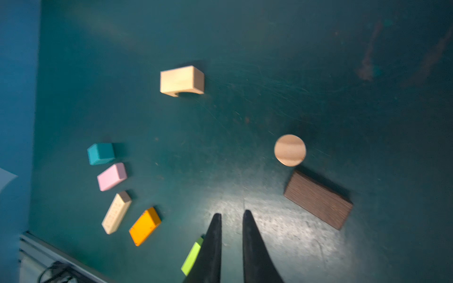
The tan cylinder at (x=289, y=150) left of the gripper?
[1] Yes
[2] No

[2]

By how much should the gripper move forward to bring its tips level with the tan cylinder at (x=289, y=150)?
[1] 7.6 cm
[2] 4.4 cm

[1]

